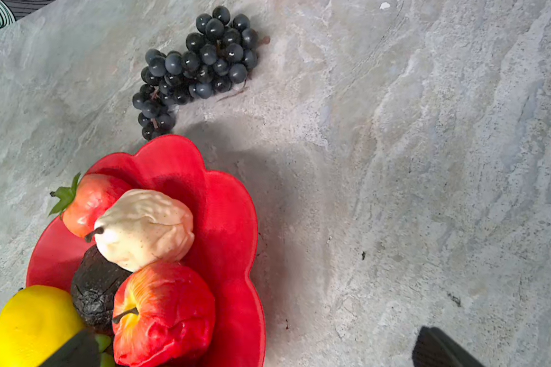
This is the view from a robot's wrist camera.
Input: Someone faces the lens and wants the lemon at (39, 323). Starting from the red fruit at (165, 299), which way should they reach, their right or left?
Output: right
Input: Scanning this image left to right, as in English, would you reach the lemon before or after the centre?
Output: before
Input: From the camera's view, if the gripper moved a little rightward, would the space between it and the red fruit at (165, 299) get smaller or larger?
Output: larger
